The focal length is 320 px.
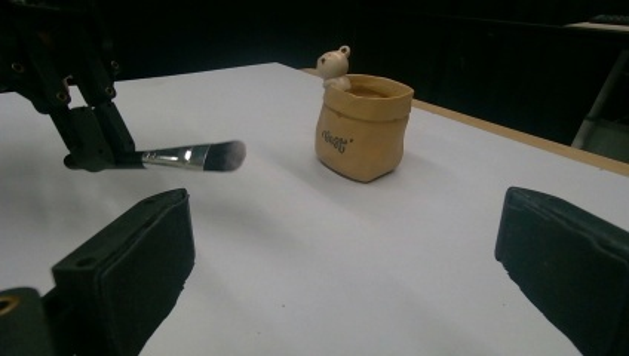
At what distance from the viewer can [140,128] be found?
373mm

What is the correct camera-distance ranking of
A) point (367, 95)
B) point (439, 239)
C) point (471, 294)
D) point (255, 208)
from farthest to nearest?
1. point (367, 95)
2. point (255, 208)
3. point (439, 239)
4. point (471, 294)

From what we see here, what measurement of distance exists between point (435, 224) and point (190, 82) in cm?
46.9

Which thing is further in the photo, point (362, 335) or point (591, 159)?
point (591, 159)

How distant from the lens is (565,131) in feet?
4.76

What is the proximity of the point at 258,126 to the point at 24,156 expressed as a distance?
0.756ft

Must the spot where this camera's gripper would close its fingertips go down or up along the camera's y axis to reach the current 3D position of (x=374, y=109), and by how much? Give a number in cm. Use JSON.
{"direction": "up", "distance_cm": 6.1}

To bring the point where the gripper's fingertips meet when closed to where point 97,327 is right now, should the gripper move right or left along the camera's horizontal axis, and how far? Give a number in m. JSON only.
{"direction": "left", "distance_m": 0.044}

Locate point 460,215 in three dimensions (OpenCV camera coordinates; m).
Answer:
(0.118, 0.031, 0.258)

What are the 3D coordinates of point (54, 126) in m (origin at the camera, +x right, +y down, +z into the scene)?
(-0.295, -0.058, 0.363)

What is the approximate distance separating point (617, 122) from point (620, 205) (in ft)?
4.70

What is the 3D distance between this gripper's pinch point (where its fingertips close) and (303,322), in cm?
9.1

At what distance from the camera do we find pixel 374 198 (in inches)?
10.80

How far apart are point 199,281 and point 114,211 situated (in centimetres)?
10.2

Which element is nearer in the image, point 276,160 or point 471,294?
point 471,294

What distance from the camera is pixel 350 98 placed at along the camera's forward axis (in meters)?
0.26

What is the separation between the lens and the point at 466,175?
314 mm

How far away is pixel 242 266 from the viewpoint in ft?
0.66

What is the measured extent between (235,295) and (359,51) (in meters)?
1.58

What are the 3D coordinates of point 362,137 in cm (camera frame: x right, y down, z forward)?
(4.1, -3.4, 26.9)

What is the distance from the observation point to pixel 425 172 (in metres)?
0.32

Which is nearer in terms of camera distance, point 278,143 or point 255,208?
point 255,208

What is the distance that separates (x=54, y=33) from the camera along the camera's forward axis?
0.20 meters

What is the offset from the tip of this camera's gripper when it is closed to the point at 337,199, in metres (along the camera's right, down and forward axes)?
(0.011, 0.012, 0.156)

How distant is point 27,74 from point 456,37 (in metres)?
1.61

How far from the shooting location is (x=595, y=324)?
6.3 cm

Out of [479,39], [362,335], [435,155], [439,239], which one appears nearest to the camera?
[362,335]
